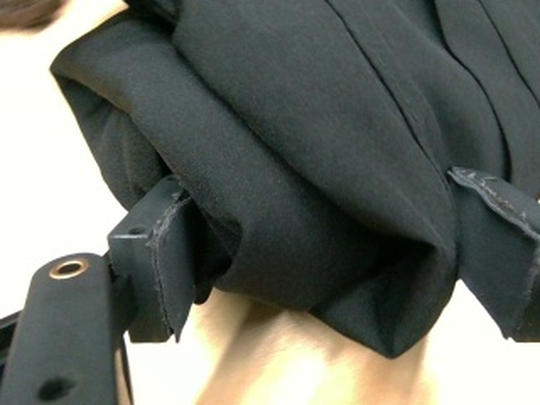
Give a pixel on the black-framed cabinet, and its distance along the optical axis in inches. not in frame
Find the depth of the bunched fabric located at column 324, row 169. about 3.1 in
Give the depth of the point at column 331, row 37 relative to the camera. about 3.1 in
